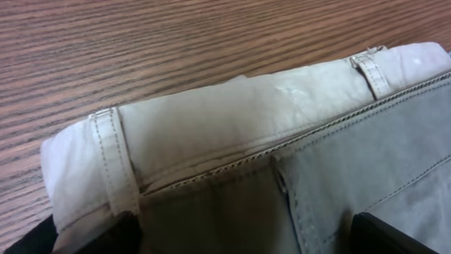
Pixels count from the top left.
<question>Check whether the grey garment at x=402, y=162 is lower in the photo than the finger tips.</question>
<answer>no</answer>
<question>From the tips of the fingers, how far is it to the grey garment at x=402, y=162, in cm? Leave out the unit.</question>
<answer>7.8</answer>
